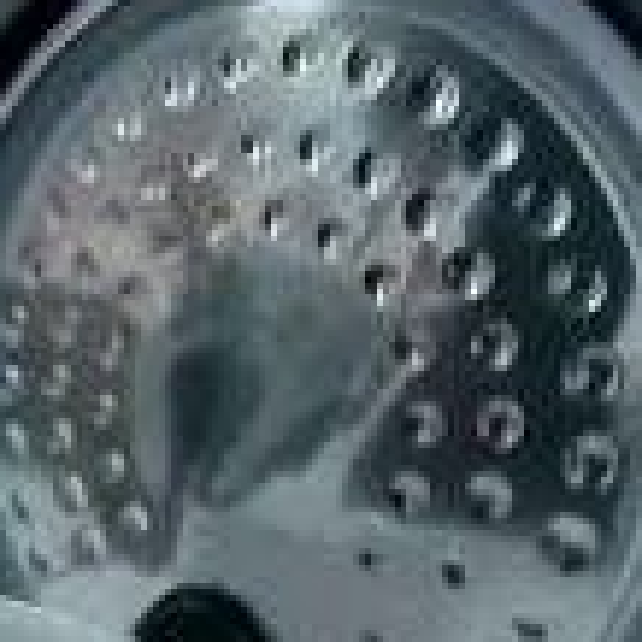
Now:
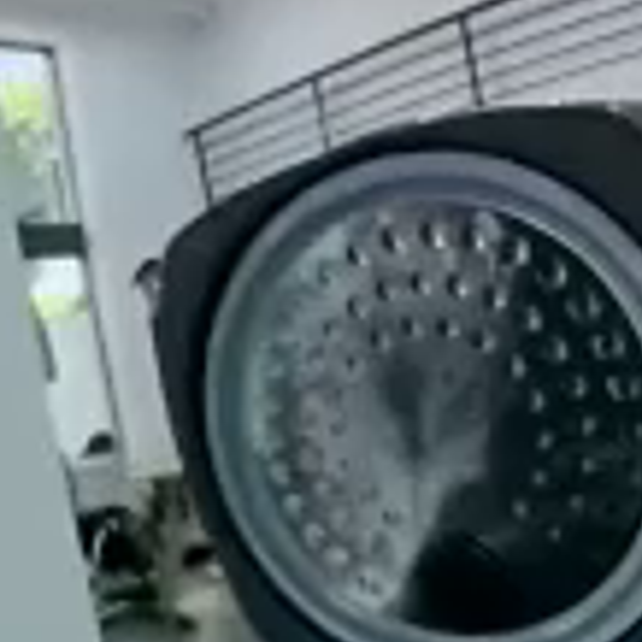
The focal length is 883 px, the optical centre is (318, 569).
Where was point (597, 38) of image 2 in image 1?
out of view
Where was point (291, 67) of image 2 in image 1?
hidden
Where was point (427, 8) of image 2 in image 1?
hidden
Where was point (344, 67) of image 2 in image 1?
hidden
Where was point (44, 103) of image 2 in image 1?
out of view
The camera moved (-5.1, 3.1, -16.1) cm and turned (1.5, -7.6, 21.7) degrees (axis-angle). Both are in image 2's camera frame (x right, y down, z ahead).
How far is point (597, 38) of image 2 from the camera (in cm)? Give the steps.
Match in image 1: out of view, so can't triangulate
Estimated depth ≈ 517.9 cm
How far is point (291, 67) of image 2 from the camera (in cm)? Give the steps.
Match in image 1: hidden, so can't triangulate
Estimated depth ≈ 629.2 cm
